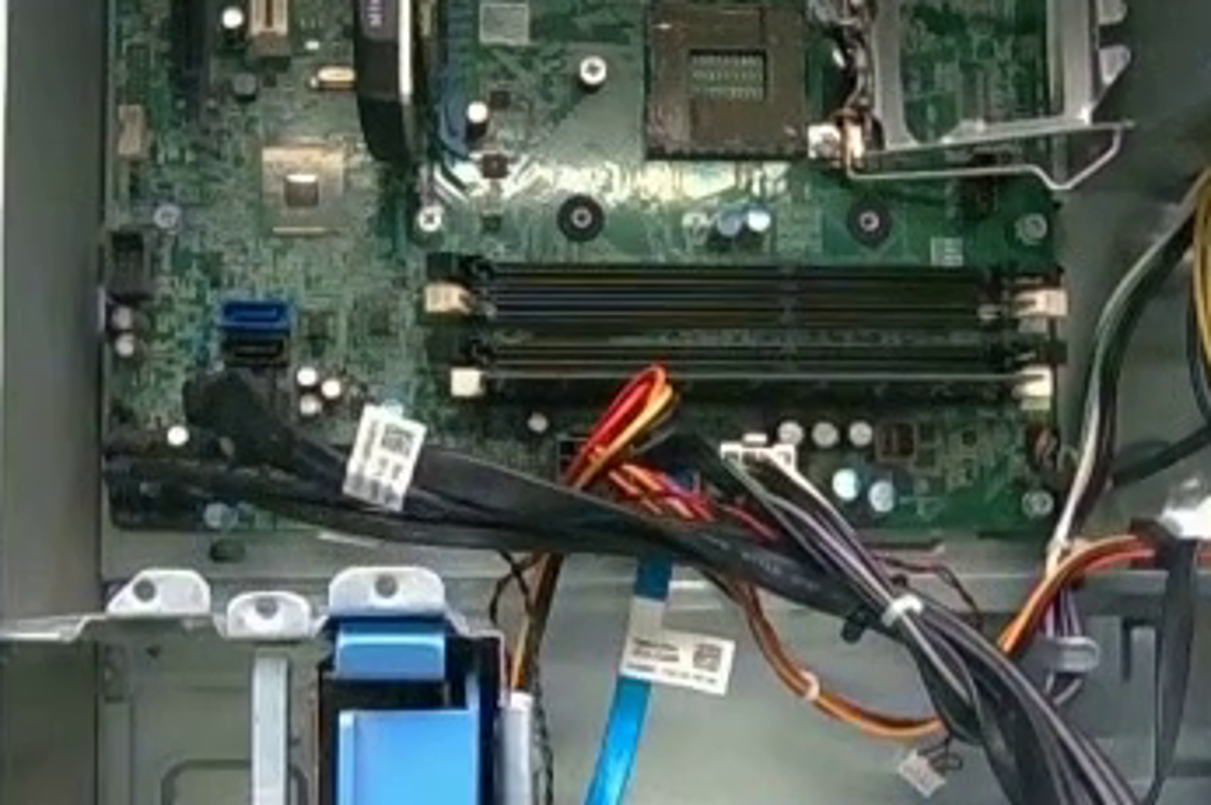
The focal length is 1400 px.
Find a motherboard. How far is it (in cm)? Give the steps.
Location: (575, 26)
Opposite edges: (113, 81), (1072, 101)
Apparent size = √((1072 − 113)² + (101 − 81)²) = 959 px
Physical size ≈ 24.3 cm
Depth = focal length × physical size / apparent size = 1400 × 24.3 / 959 = 35.5 cm
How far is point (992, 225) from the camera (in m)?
0.364
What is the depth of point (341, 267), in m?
0.354
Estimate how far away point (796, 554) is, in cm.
30.3
